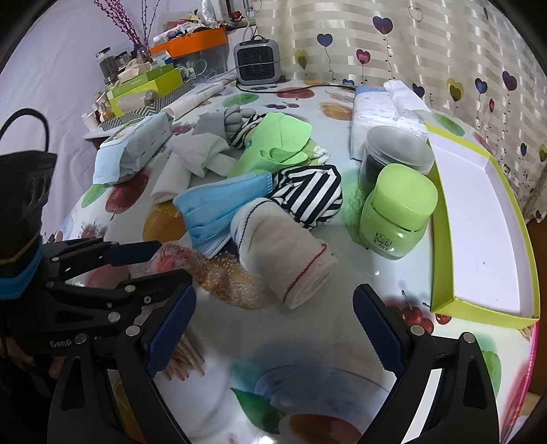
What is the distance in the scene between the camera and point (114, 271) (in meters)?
0.175

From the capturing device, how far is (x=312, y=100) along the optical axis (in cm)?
36.1

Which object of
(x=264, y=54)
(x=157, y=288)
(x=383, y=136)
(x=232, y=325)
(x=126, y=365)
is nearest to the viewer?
(x=126, y=365)

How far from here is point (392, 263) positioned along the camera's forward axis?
0.503 ft

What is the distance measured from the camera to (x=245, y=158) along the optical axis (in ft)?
0.708

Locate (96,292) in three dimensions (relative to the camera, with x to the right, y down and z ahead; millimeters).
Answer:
(-100, 36, 85)

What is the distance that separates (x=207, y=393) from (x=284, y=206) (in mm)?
154

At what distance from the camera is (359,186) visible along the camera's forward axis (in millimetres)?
204

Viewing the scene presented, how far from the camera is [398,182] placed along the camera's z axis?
12.3 cm

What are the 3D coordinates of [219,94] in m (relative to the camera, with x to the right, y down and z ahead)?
(-0.138, -0.357, 0.461)

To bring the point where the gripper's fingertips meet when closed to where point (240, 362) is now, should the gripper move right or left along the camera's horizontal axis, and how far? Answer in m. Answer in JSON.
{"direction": "left", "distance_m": 0.023}

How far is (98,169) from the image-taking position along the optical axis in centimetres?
24.0

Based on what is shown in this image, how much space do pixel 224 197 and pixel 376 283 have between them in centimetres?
13.4

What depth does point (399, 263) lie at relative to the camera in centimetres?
15.2

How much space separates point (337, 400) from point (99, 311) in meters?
0.152

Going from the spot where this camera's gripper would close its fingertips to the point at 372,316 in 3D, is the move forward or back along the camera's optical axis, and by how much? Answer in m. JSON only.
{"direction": "back", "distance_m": 0.042}

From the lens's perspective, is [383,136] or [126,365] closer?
[126,365]

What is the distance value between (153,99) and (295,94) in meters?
0.409

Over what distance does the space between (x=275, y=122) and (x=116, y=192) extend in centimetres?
26.0

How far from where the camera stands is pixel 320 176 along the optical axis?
161mm

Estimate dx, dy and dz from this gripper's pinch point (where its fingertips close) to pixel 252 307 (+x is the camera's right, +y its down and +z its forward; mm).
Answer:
(-16, 22, 18)

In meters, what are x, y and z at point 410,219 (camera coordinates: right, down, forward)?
(0.089, -0.006, 0.114)

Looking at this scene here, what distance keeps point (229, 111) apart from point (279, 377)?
0.300 metres

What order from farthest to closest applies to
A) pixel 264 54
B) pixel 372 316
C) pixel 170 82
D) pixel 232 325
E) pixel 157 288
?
pixel 170 82 → pixel 264 54 → pixel 232 325 → pixel 157 288 → pixel 372 316

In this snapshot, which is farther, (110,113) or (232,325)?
(110,113)

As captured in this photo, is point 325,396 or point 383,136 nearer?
point 325,396

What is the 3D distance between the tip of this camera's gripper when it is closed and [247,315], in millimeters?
36
